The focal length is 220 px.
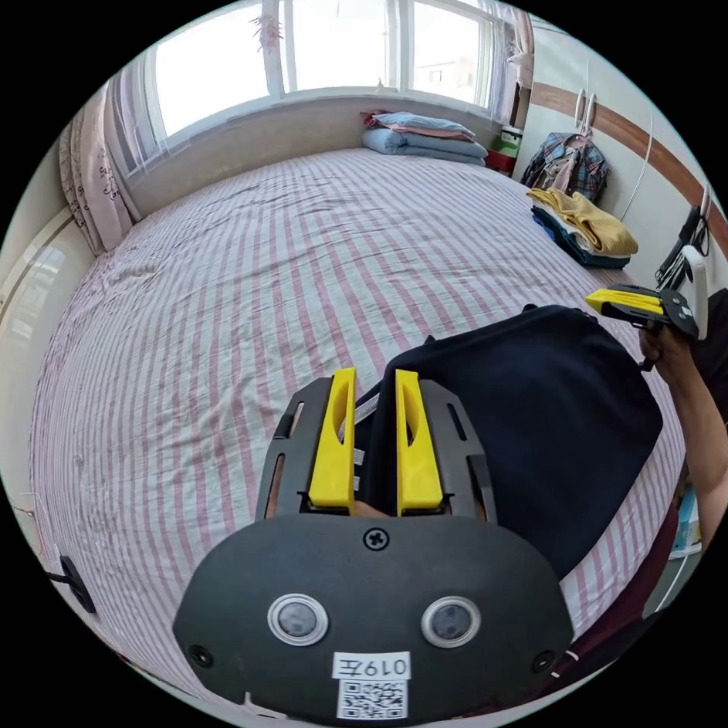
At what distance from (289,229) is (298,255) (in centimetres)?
13.7

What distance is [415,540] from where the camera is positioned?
0.147 feet

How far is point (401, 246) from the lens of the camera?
1.390 ft

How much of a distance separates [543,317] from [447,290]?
18.1cm

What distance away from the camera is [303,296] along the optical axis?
0.37 m

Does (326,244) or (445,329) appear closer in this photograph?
(445,329)

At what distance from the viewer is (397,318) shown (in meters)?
0.33

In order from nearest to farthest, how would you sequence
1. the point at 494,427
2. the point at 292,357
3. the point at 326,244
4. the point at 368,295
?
the point at 494,427 < the point at 292,357 < the point at 368,295 < the point at 326,244

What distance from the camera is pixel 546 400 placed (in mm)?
236

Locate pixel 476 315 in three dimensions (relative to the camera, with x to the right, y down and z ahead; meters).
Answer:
(0.189, -0.083, 0.332)

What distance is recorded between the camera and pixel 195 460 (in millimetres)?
235

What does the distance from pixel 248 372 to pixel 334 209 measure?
51.2cm

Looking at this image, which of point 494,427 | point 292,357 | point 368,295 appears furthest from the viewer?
point 368,295

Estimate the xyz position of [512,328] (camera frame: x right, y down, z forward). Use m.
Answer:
(0.234, -0.058, 0.295)

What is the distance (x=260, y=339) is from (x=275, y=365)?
61 mm

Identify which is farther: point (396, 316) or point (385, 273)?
point (385, 273)

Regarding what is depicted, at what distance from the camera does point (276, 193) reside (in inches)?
25.62

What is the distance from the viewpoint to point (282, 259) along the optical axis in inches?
16.87

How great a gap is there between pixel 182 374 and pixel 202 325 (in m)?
0.10

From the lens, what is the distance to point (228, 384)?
0.958 feet

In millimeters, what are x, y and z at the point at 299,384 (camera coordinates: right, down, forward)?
(-90, 27, 292)

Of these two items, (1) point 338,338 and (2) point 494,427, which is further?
(1) point 338,338

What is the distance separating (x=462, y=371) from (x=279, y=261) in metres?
0.42
